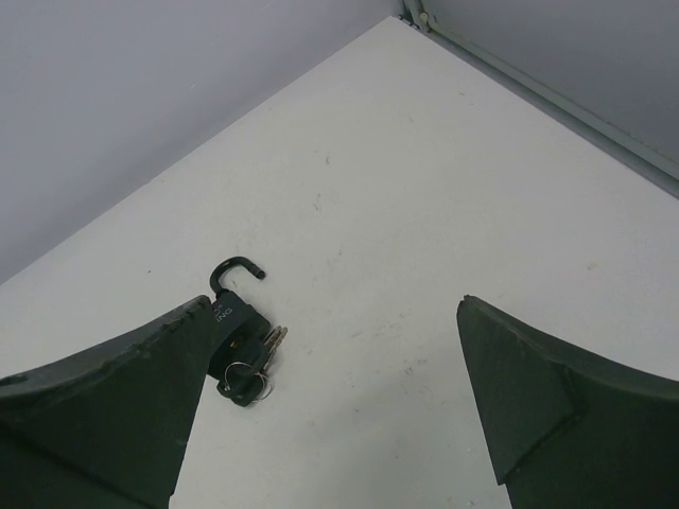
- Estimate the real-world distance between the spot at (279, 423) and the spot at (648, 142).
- Roughly 34.0 cm.
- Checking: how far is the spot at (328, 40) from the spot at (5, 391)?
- Roughly 58.8 cm in a straight line.
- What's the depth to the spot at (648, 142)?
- The depth is 31.0 cm.
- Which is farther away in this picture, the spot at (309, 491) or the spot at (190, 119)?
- The spot at (190, 119) is further away.
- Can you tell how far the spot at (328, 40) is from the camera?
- The camera is 55.9 cm from the spot at (328, 40).
